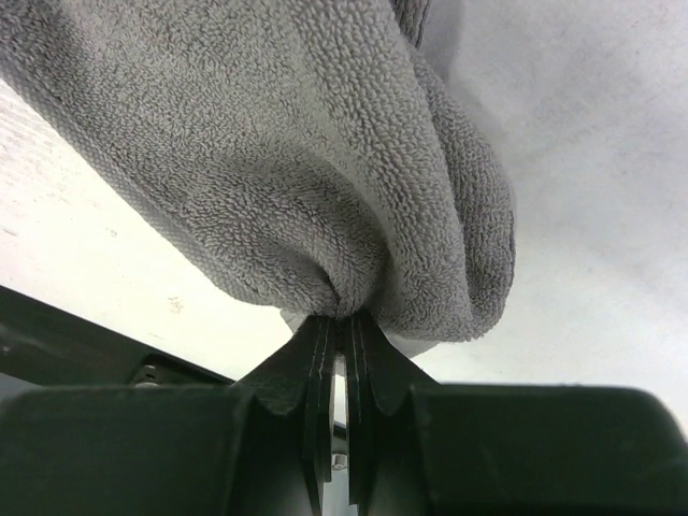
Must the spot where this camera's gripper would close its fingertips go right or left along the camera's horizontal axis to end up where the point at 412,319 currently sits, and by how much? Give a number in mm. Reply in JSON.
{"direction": "right", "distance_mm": 25}

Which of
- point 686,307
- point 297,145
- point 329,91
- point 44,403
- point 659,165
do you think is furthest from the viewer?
point 686,307

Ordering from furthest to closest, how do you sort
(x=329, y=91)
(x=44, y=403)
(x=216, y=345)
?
(x=216, y=345), (x=329, y=91), (x=44, y=403)

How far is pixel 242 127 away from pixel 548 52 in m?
0.092

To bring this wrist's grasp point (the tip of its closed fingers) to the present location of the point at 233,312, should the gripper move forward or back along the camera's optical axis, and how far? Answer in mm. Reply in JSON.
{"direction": "forward", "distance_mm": 86}

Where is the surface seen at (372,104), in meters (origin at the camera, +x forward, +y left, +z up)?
(0.101, -0.007, 0.036)

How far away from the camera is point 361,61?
96 millimetres

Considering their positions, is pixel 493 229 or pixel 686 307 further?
pixel 686 307

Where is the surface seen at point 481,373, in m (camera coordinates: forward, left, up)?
(0.250, -0.083, -0.069)

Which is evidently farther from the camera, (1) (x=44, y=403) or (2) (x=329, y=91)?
(2) (x=329, y=91)

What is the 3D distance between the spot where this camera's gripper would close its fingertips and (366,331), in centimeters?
3.8

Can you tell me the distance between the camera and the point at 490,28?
0.392 ft

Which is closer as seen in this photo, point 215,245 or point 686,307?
point 215,245

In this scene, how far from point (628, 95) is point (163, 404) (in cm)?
15.2

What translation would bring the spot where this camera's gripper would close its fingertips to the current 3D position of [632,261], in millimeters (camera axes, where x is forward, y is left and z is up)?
(26, -125, 17)

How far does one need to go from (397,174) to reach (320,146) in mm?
24

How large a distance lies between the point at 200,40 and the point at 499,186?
9.6cm

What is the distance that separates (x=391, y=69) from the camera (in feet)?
0.323

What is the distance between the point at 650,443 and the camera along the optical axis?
0.030m

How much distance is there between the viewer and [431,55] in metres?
0.126

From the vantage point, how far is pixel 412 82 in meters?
0.102

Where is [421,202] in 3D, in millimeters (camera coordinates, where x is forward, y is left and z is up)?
(115, -22, 15)

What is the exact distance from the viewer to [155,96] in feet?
0.395

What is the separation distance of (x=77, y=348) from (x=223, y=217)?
223mm

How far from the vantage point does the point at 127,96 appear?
12.1 centimetres

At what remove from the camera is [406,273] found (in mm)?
126
